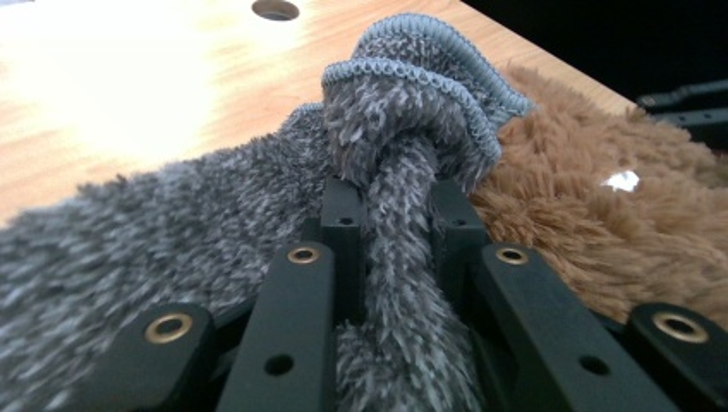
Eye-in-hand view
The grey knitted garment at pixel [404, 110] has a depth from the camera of 97 mm.
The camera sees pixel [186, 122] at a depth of 268 mm.
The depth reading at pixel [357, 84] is 101 mm.
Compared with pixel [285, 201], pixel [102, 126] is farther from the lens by 137 mm.
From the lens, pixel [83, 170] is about 227 mm away.
